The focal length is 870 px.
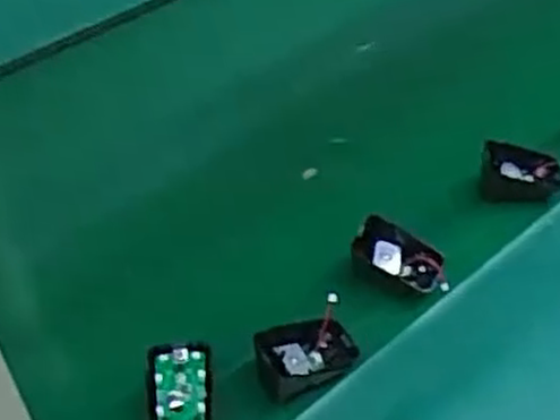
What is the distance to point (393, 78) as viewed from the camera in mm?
1748

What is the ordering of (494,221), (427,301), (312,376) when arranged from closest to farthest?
(312,376) < (427,301) < (494,221)

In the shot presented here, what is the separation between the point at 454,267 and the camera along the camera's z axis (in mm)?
720

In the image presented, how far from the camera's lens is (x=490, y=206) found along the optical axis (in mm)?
720

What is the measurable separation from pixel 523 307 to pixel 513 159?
156mm

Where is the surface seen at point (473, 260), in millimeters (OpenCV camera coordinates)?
(162, 43, 718)

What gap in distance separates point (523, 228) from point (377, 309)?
0.146 m

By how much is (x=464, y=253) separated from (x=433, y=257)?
0.233 feet

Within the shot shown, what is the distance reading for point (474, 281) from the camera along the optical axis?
25.25 inches

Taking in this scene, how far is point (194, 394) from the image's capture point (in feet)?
1.915

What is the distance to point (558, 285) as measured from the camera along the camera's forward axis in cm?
63.7

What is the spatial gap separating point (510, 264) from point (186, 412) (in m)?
0.265

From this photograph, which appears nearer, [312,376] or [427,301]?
[312,376]

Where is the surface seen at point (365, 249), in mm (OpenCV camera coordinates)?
(67, 31, 673)

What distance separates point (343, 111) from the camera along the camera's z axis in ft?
5.624

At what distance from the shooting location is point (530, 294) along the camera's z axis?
24.69 inches

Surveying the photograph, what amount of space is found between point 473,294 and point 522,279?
41 mm

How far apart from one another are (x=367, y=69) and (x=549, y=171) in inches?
40.04

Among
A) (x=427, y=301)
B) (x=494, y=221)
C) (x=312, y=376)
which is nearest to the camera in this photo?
(x=312, y=376)

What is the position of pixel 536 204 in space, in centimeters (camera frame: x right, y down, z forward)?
(21.6, -0.5, 71.8)

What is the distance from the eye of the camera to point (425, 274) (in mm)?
663

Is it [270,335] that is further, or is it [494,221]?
[494,221]

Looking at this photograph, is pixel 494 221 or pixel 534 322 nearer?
pixel 534 322
